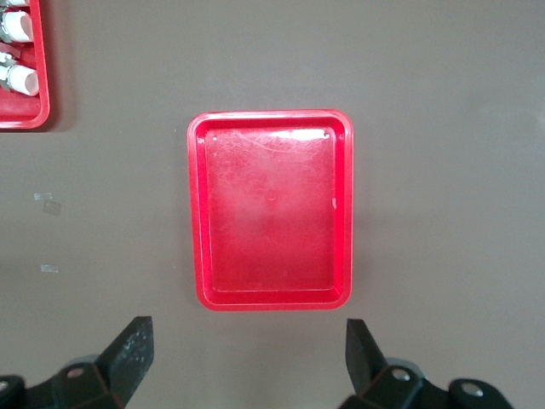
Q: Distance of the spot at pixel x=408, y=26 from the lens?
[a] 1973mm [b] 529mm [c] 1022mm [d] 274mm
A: b
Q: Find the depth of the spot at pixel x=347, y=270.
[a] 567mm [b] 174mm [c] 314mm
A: a
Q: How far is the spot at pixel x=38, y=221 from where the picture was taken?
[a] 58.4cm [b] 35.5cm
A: a
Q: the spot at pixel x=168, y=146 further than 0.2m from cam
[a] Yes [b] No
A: a
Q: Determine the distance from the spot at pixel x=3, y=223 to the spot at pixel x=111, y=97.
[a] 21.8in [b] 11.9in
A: b
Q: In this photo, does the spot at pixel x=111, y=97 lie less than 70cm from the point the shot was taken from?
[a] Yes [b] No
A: a
